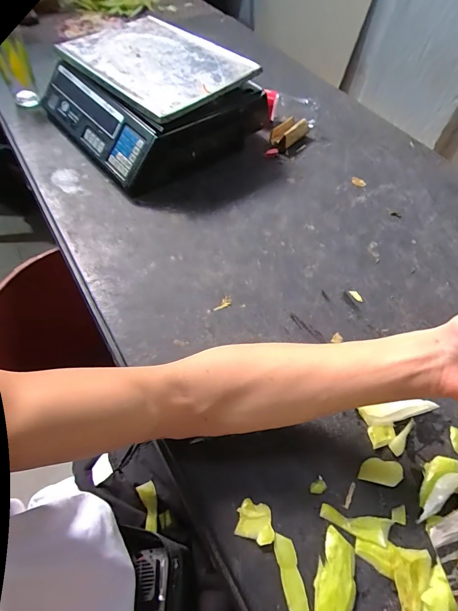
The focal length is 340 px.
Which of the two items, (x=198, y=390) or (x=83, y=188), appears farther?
(x=83, y=188)

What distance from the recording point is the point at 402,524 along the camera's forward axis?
0.341 metres

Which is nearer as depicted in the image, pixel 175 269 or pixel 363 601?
pixel 363 601

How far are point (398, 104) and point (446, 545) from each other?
153.8cm

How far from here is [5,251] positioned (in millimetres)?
1475

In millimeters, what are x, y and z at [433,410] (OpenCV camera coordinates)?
(242, 124, 407)

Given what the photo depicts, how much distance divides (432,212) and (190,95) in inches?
18.32

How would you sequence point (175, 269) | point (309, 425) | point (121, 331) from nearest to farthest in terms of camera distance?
point (309, 425), point (121, 331), point (175, 269)

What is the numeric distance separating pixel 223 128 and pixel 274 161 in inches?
5.03

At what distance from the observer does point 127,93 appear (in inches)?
22.64

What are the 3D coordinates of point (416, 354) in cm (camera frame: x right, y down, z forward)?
(16.8, 4.3, 30.6)

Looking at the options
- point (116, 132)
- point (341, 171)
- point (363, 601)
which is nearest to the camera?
point (363, 601)

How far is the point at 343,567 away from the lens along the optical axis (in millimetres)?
311

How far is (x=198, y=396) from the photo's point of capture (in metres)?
0.320

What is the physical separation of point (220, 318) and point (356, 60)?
145.8cm

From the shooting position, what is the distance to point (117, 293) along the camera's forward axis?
0.477 metres

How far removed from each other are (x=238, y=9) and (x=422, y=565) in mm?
2599

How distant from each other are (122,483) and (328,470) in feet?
0.922

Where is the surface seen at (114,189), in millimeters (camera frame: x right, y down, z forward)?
(-197, -201, 594)

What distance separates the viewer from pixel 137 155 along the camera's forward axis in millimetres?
566

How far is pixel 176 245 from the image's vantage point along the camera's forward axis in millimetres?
533

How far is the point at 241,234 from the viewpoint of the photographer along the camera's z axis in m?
0.566

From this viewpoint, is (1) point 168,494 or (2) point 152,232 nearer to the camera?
(1) point 168,494
